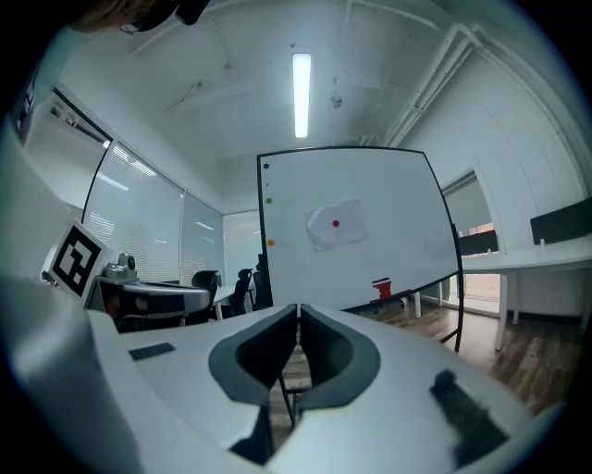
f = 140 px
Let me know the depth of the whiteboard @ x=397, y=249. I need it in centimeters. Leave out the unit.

62.8

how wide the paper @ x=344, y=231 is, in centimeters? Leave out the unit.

19.9

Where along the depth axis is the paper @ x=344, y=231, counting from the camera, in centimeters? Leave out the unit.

64.9

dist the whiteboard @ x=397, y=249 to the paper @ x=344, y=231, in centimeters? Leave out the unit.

30.0

